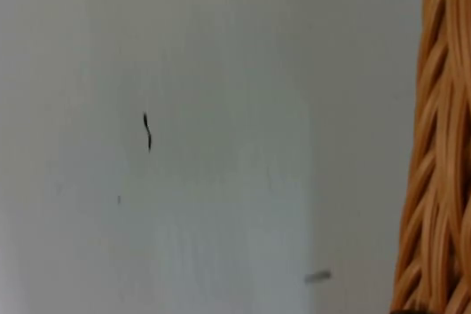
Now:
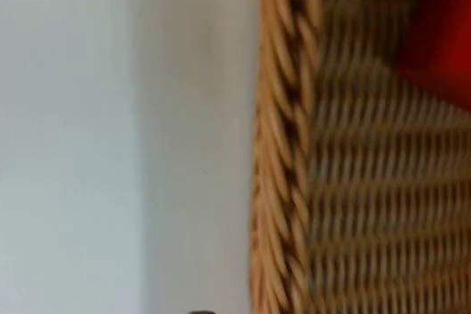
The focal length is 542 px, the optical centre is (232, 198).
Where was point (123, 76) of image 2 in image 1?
out of view
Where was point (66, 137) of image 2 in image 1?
out of view
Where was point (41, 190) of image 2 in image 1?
out of view
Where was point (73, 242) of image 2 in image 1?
out of view
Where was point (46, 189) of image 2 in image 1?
out of view
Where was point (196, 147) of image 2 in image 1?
out of view
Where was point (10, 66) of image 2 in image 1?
out of view
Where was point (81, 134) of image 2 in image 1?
out of view
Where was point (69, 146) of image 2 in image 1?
out of view
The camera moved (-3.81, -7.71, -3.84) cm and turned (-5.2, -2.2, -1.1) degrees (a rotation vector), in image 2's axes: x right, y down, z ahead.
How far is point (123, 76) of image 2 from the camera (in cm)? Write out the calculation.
In image 1: out of view, so can't triangulate
Depth by eye ≈ 20.3 cm
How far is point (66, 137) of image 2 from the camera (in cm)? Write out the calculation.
In image 1: out of view, so can't triangulate
Depth by eye ≈ 20.2 cm
